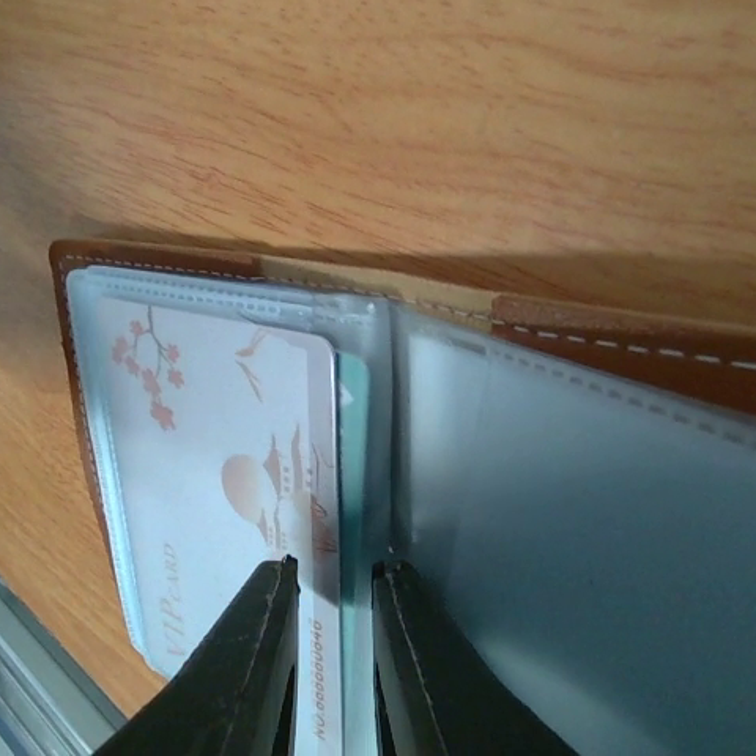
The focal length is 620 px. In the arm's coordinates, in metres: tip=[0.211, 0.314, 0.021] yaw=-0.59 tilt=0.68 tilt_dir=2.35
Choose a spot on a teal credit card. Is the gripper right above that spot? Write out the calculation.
Teal credit card: at (355, 377)
Where the gripper would land: (335, 592)
Gap right in the picture ≈ 0.003 m
Gap up in the picture ≈ 0.036 m
Picture right, in the arm's axes = (cos(yaw), sin(yaw)) = (cos(-0.59), sin(-0.59)) = (0.831, -0.556)
Picture up, in the arm's axes = (-sin(yaw), cos(yaw)) = (0.556, 0.831)
Move = gap right * picture right + gap up * picture up = 0.003 * (0.831, -0.556) + 0.036 * (0.556, 0.831) = (0.023, 0.028) m
New position = tip + move = (0.211, 0.314) + (0.023, 0.028) = (0.234, 0.342) m
Length of the move = sqrt(0.023^2 + 0.028^2) = 0.036 m
Lined up (within 0.02 m)? 0.036 >= 0.02, so no
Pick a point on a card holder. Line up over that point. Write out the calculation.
Card holder: at (624, 536)
Where the gripper would land: (335, 592)
Gap right in the picture ≈ 0.038 m
Gap up in the picture ≈ 0.022 m
Picture right, in the arm's axes = (cos(yaw), sin(yaw)) = (cos(-0.59), sin(-0.59)) = (0.831, -0.556)
Picture up, in the arm's axes = (-sin(yaw), cos(yaw)) = (0.556, 0.831)
Move = gap right * picture right + gap up * picture up = 0.038 * (0.831, -0.556) + 0.022 * (0.556, 0.831) = (0.044, -0.003) m
New position = tip + move = (0.211, 0.314) + (0.044, -0.003) = (0.255, 0.311) m
Length of the move = sqrt(0.044^2 + (-0.003)^2) = 0.044 m
Lined up already (within 0.02 m)? 0.044 >= 0.02, so no
